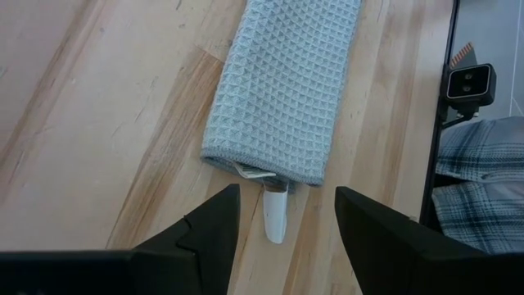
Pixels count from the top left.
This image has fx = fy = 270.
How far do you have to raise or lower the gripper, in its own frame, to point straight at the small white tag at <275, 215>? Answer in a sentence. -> The gripper's vertical error to the small white tag at <275, 215>, expressed in its own frame, is 5.2 centimeters down.
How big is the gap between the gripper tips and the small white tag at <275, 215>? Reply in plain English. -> Straight-line range from the fingertips to the small white tag at <275, 215>: 8.2 centimeters.
